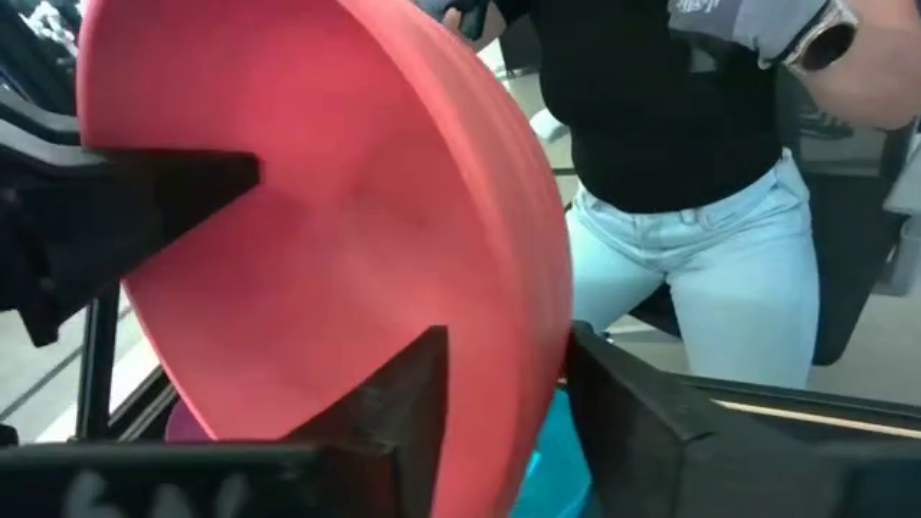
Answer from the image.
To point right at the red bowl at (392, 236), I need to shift 1.3 inches to the left and 0.4 inches up.
